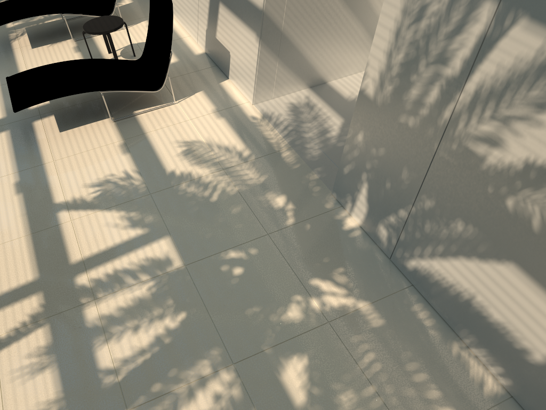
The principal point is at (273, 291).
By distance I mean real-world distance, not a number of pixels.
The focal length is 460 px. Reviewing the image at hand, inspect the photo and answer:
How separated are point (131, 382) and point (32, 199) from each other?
8.66 ft

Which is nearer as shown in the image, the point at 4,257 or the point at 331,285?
the point at 331,285

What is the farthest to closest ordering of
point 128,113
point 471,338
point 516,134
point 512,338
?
point 128,113 > point 471,338 > point 512,338 > point 516,134

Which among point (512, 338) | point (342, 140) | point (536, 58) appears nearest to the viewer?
point (536, 58)

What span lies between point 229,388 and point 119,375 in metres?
0.85

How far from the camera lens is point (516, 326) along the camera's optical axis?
10.00 ft

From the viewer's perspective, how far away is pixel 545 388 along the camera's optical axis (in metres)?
2.96

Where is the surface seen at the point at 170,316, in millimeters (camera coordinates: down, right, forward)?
(207, -843, 3819)

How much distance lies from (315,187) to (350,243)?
85cm

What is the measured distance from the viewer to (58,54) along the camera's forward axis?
7063mm

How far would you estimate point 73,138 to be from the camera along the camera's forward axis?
558cm

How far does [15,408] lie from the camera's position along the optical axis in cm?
338

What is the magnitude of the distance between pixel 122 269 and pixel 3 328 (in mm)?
1061

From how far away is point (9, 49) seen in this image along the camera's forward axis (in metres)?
7.27

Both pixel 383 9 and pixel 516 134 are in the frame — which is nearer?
pixel 516 134

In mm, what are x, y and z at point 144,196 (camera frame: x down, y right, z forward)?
(-989, -1331, 4825)

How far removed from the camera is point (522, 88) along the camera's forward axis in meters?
2.65

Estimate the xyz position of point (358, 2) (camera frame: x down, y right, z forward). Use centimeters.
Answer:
(-340, 100, 548)

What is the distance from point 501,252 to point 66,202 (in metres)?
4.12

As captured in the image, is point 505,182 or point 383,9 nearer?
point 505,182

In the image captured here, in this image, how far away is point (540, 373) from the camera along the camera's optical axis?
2963 millimetres

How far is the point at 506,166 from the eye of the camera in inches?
112

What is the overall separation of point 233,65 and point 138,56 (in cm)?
177
